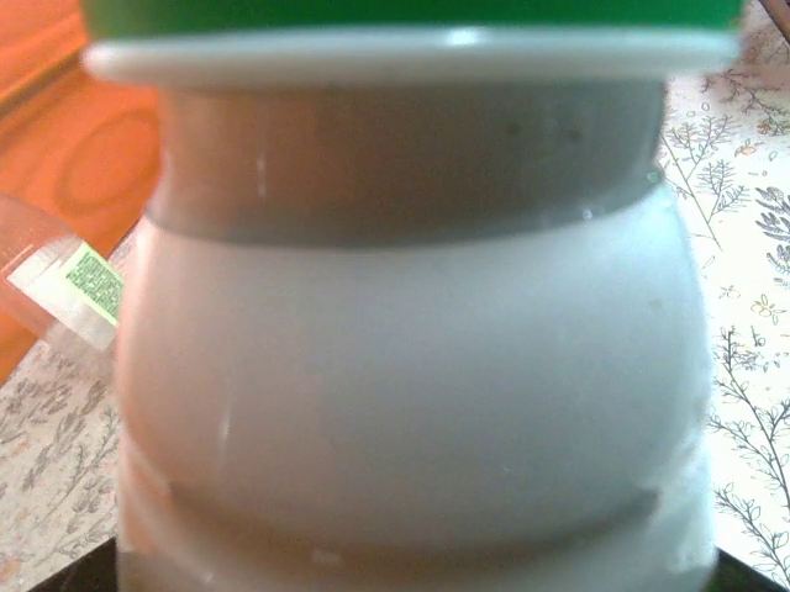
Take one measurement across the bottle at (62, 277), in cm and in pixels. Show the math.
Physical size: about 7.2 cm
Edges: (25, 326), (88, 244)
Size in the image = sqrt((88 - 25)^2 + (326 - 244)^2) = 103 px
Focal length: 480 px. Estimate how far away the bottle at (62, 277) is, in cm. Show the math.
Depth = focal length * physical size / size in the image = 480 * 7.2 / 103 = 33.6 cm
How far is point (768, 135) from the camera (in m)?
0.306
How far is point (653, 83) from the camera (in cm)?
39.1
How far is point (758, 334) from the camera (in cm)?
22.3
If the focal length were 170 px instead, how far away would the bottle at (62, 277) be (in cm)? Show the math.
Depth = focal length * physical size / size in the image = 170 * 7.2 / 103 = 11.9 cm
